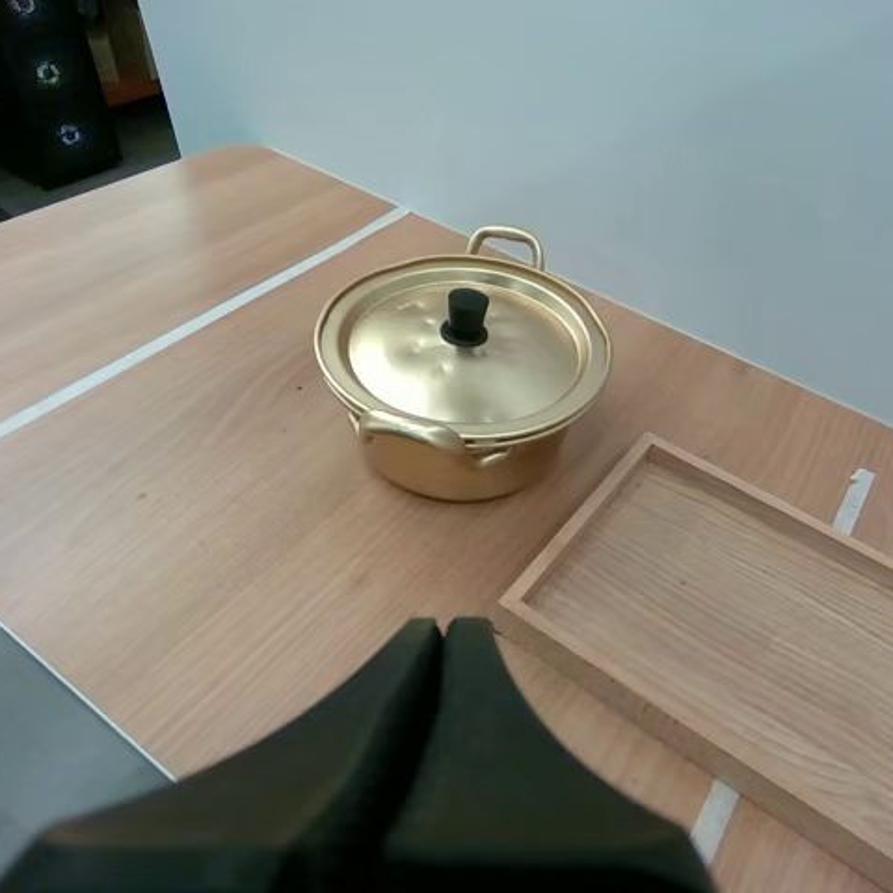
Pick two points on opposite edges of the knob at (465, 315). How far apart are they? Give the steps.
Actual size ≈ 3.3 cm
Edge pixels: (465, 287), (465, 346)
Size in pixels = 346 - 287 = 59 px
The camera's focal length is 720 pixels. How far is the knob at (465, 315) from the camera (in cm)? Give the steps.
Distance from the camera = focal length × actual size / size in pixels = 720 × 3.3 / 59 = 40.3 cm
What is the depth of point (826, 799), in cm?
30.1
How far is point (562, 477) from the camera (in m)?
0.448
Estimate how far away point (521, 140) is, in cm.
55.3
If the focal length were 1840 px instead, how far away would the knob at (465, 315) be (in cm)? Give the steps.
Distance from the camera = focal length × actual size / size in pixels = 1840 × 3.3 / 59 = 102.9 cm
